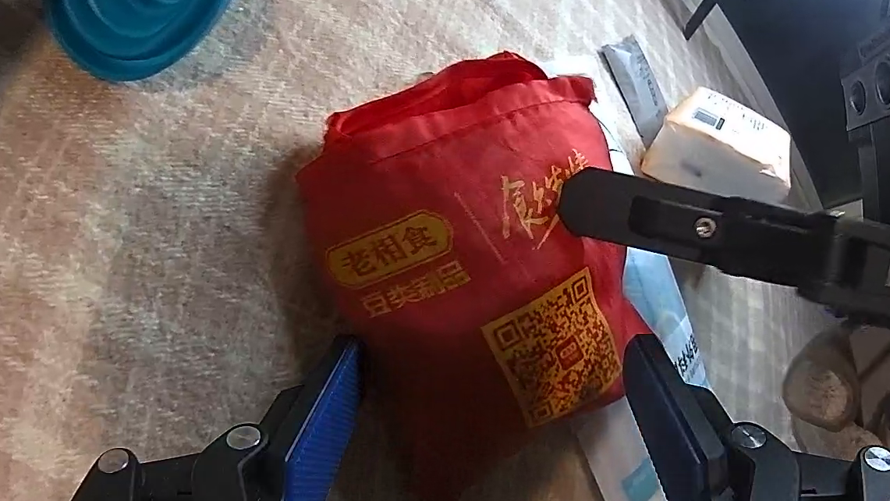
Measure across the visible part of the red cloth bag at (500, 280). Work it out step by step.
True size ≈ 10.1 cm
Edges: (413, 85), (562, 419)
Size in pixels = √((562 − 413)² + (419 − 85)²) = 366 px
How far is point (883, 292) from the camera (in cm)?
7.6
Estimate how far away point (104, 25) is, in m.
0.085
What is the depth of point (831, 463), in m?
0.064
